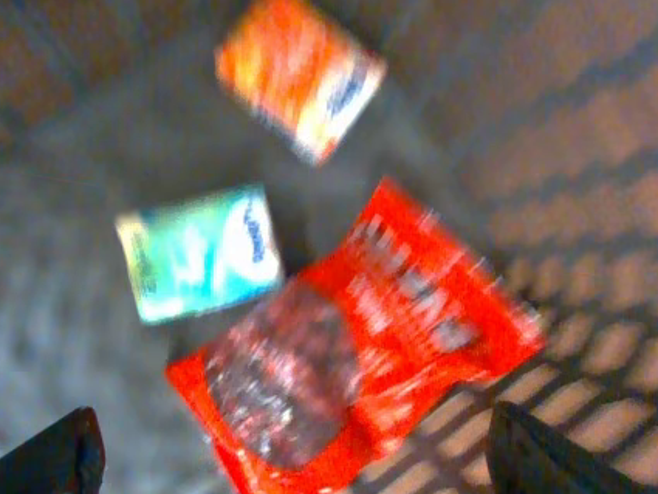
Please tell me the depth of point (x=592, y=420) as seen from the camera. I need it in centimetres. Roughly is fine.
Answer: 19 cm or so.
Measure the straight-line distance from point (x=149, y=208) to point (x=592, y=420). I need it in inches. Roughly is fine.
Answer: Best guess: 9 in.
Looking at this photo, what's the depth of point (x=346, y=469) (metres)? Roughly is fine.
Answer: Depth: 0.23 m.
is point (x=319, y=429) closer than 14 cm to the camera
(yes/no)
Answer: no
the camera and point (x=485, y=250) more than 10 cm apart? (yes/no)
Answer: yes
